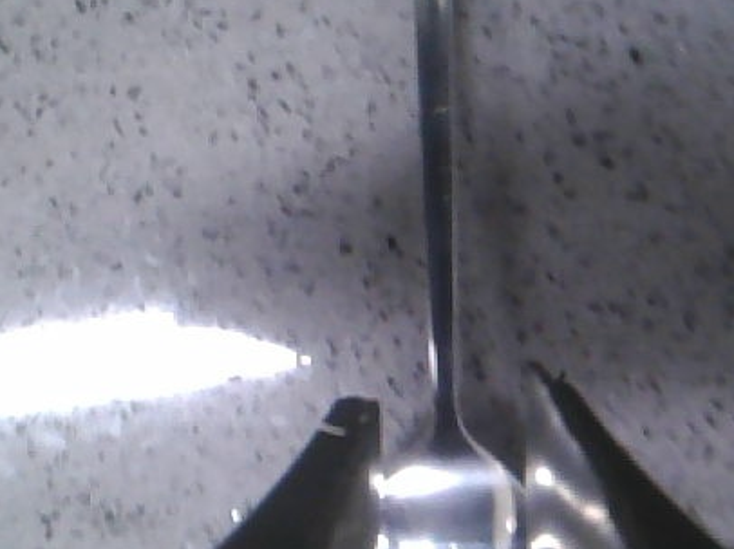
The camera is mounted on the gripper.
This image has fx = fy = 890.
Operator: Compute the left/right, up/down and forward/back components of the move to the spoon, in the hand frame. Answer in a sentence.
Robot: The three-part move needed to put the fingertips on the spoon is 0.2 centimetres to the left, 4.3 centimetres down and 4.6 centimetres forward.
